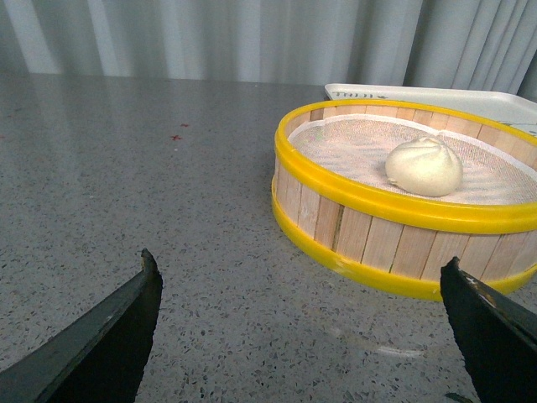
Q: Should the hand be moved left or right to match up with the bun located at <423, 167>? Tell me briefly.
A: Easy: right.
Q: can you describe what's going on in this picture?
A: a round wooden steamer basket with yellow rims sits on a speckled grey table, with a pale bun inside it. there's a white tray behind it and a light curtain-like backdrop at the back. two dark gripper fingers poke in from the bottom corners.
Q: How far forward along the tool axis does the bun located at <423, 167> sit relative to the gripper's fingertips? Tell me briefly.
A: Looks like 153 millimeters.
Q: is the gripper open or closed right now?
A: it's open, with the two fingers spread wide apart.
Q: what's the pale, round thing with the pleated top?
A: a steamed bun
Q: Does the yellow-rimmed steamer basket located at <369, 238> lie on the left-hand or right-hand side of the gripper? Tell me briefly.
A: The yellow-rimmed steamer basket located at <369, 238>? right.
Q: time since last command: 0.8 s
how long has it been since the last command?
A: it's been 0.8 s since the last command.
